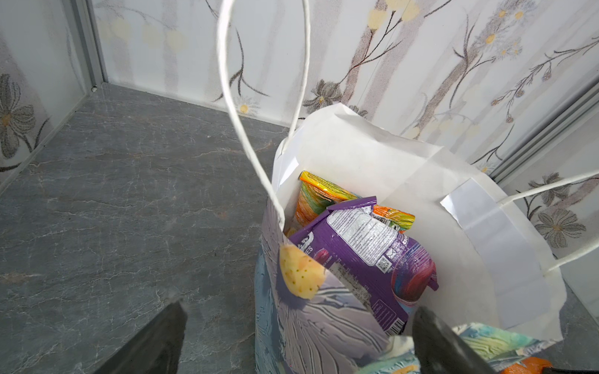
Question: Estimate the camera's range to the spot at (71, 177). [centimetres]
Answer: 36.9 centimetres

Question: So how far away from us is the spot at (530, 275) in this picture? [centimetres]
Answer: 20.0 centimetres

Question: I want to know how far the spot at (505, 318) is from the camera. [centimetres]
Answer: 20.1 centimetres

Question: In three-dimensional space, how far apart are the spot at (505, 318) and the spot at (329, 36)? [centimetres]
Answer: 53.1 centimetres

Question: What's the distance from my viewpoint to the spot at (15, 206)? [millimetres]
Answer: 324 millimetres

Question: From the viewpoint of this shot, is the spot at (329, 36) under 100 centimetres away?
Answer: Yes

